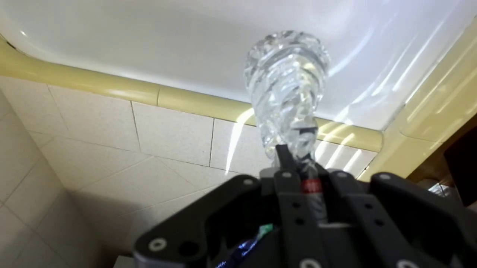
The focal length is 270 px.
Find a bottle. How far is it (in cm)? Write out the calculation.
Location: (287, 63)
Endpoints: (271, 159), (293, 30)
Size in the image = √((293 − 271)² + (159 − 30)²) = 131 px
Actual size ≈ 8.3 cm
Depth = focal length × actual size ÷ size in the image = 270 × 8.3 ÷ 131 = 17.1 cm
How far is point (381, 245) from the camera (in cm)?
7.6
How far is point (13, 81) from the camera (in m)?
0.363
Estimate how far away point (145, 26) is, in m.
0.400
